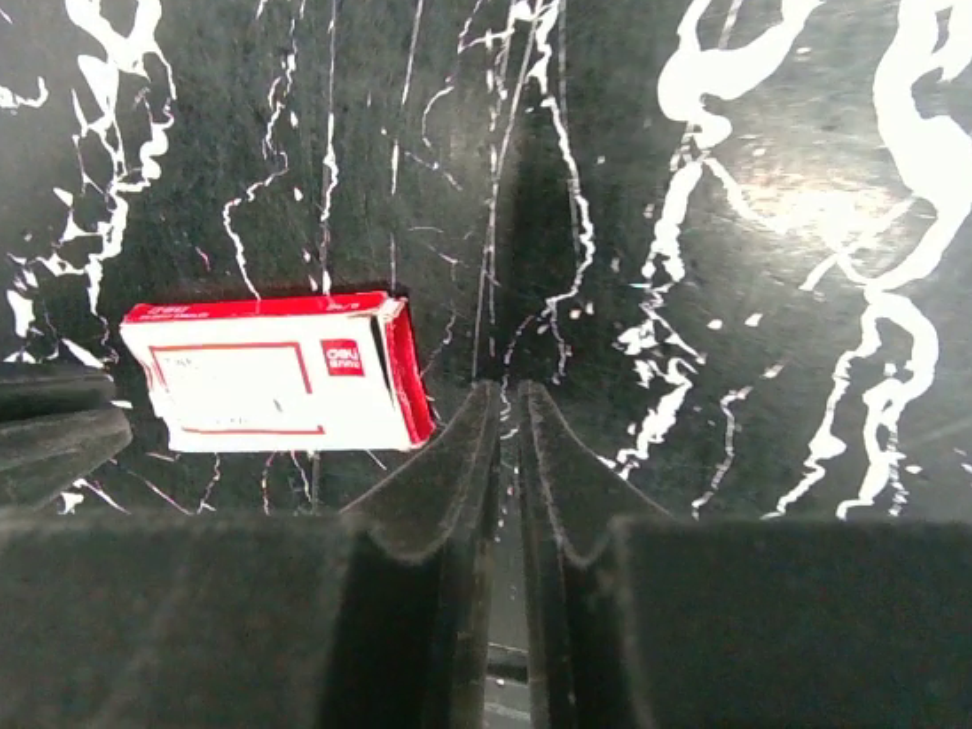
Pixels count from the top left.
How long is the red-and-white staple box tray, as best you can tell? Round it. Reply in plain English.
Answer: The longest visible dimension of the red-and-white staple box tray is 7 centimeters.
Estimate the distance between the camera and the red-and-white staple box tray. Round it. Reply in plain English.
Answer: The red-and-white staple box tray lies at roughly 17 centimeters from the camera.
